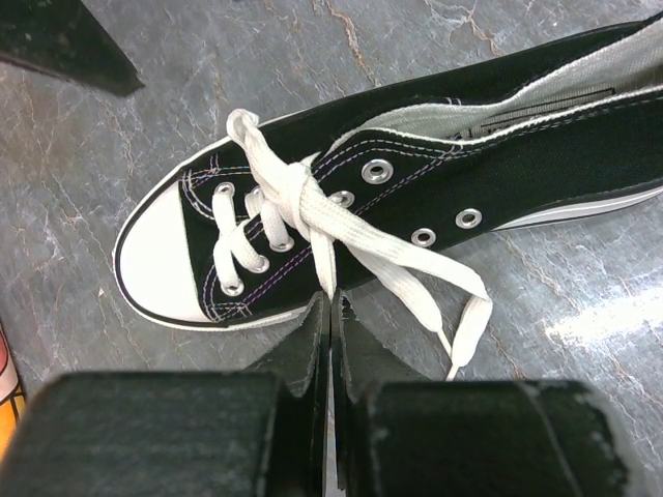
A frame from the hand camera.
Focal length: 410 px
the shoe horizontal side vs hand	right
